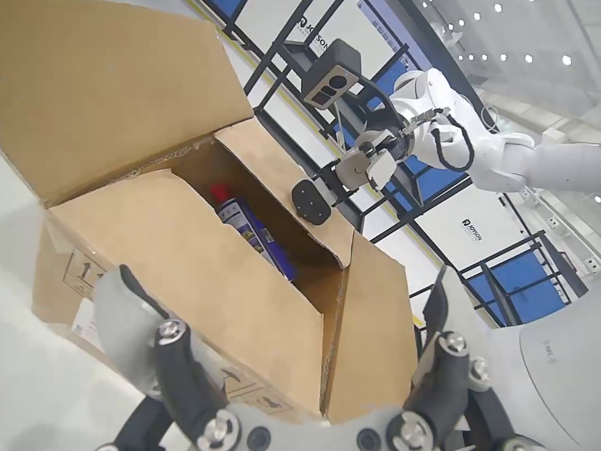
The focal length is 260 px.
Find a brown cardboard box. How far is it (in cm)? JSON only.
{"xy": [120, 111], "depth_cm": 18.2}
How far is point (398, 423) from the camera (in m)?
0.06
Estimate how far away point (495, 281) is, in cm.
150.5
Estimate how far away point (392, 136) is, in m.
0.28
